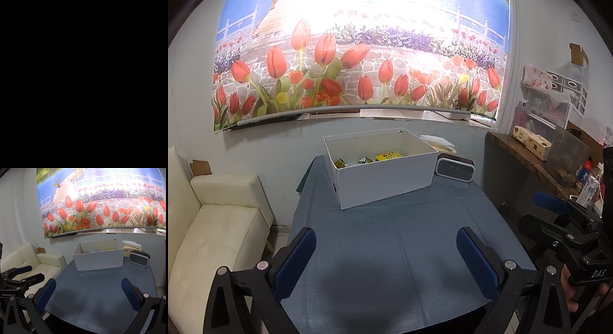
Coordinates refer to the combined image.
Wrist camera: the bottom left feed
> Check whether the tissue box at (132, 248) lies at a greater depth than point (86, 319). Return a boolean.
True
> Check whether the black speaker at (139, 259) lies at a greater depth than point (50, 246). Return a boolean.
False
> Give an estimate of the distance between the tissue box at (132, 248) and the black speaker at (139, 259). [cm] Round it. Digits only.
9
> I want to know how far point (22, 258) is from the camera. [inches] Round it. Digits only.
39
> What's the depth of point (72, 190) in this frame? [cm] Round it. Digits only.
57
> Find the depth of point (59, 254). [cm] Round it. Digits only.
109
